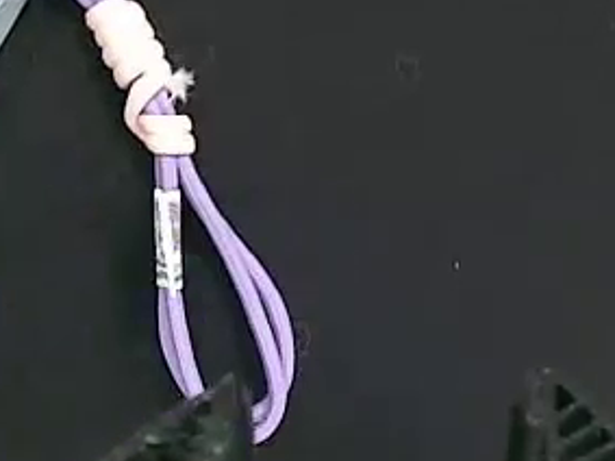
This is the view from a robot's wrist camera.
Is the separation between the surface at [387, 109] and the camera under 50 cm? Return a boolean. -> true
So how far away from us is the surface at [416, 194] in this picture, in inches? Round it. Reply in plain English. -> The camera sees the surface at [416, 194] at a depth of 13 in.
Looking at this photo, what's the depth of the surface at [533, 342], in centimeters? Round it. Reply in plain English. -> The range from the camera to the surface at [533, 342] is 36 cm.
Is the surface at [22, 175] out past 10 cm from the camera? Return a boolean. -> true
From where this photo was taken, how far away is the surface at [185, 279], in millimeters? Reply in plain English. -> The estimated depth of the surface at [185, 279] from the camera is 295 mm.
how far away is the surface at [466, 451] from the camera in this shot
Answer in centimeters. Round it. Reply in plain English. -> The surface at [466, 451] sits 35 cm from the camera.
